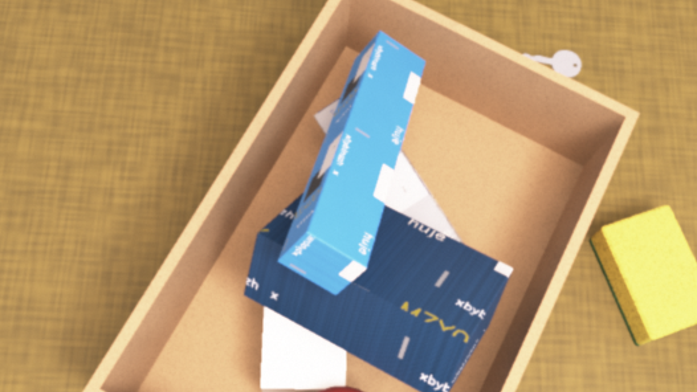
Input: Which of the key at (561, 62) and the cube at (297, 360) is the camera farther from?
Output: the key
Input: Which of the box at (392, 302) and the sponge at (652, 274) is the camera farther from?
Output: the sponge
Input: Which of pixel (447, 248) and pixel (335, 36) is the camera farther from?
Output: pixel (335, 36)
